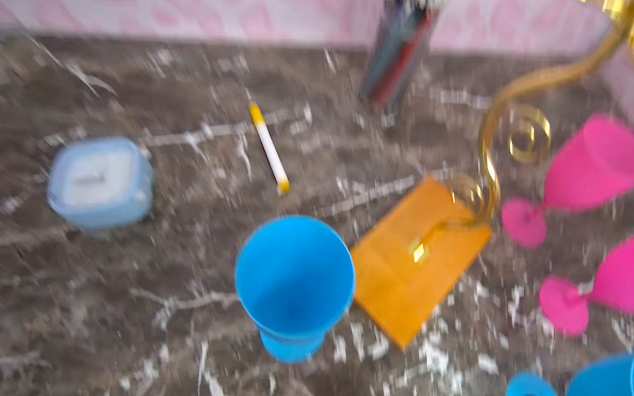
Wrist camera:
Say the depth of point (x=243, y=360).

34.9 cm

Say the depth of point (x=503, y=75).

64.6 cm

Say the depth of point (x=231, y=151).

48.6 cm

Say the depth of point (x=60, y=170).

40.7 cm

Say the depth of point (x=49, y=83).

51.7 cm

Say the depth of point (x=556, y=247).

45.1 cm

